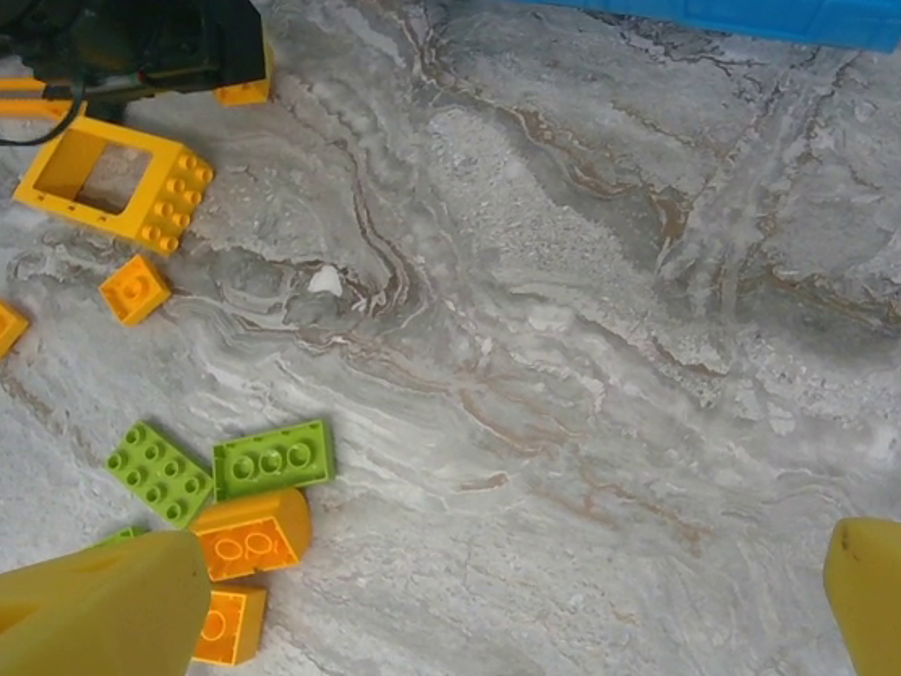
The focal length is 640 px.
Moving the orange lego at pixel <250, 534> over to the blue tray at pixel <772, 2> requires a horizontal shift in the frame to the right.
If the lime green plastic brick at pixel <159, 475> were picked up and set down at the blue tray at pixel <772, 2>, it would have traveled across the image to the right.
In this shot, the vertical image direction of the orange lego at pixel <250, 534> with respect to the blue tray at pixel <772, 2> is down.
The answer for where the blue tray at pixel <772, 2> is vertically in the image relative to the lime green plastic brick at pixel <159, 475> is up.
